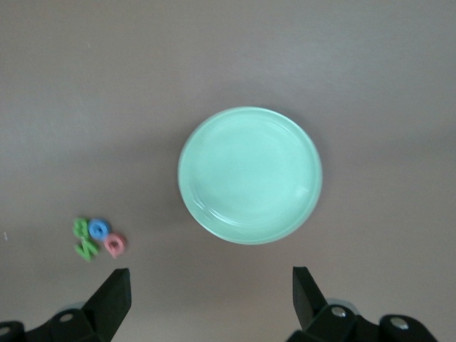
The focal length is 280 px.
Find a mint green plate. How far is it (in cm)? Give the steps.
Position in the image: (249, 174)
Endpoints: (178, 175), (321, 175)
Span in pixels = 321 - 178 = 143 px
Physical span ~ 19.9 cm
Depth = focal length * physical span / span in pixels = 280 * 19.9 / 143 = 39.0 cm
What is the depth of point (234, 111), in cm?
36.7
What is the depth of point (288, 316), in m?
0.47
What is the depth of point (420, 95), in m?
0.37
